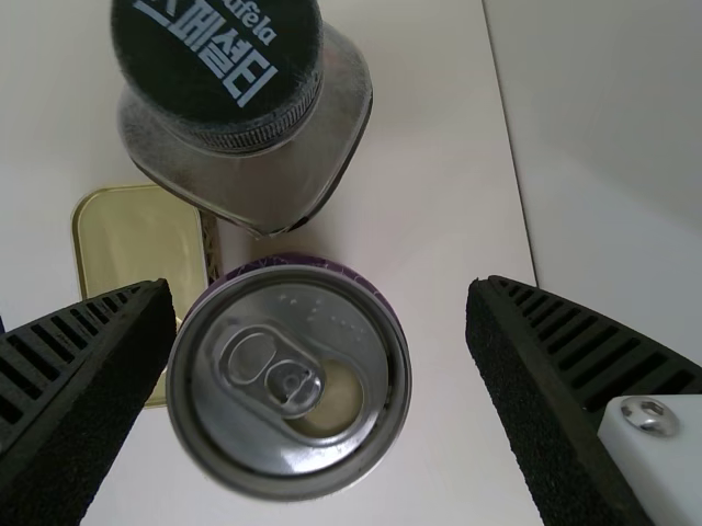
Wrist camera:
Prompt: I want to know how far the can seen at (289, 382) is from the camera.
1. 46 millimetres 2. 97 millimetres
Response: 2.

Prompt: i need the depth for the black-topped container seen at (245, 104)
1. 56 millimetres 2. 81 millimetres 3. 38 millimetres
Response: 2.

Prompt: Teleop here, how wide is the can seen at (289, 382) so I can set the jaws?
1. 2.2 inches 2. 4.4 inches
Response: 1.

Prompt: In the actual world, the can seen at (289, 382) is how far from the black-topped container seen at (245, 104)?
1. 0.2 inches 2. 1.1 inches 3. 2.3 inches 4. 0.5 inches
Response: 3.

